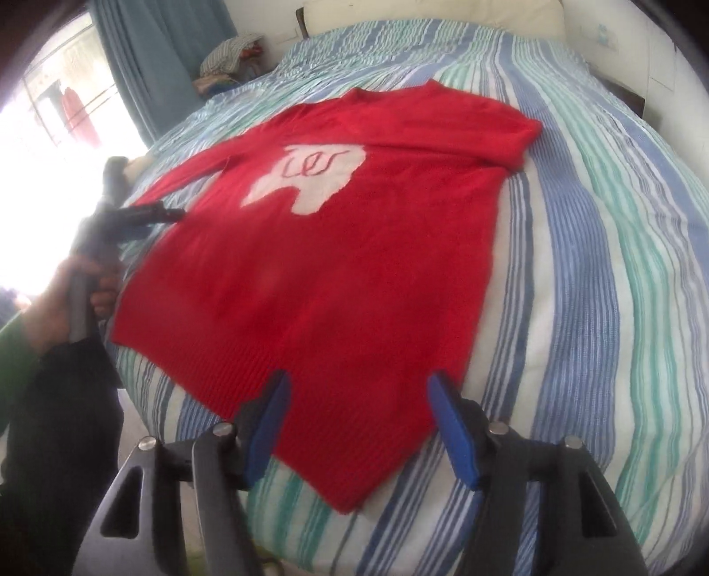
* **more distant: the red sweater at (327,248) or the folded-in sleeve at (501,133):** The folded-in sleeve
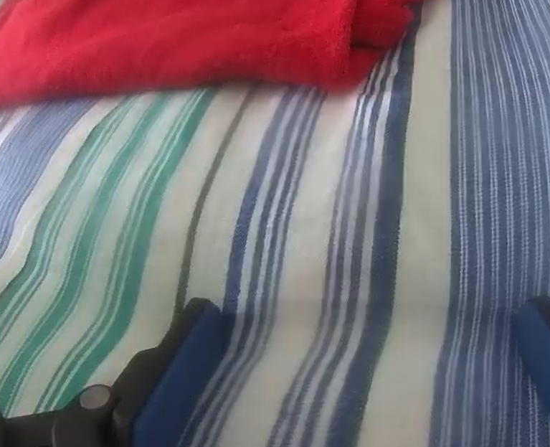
* **more distant: point (46,46) or point (442,279):** Point (46,46)
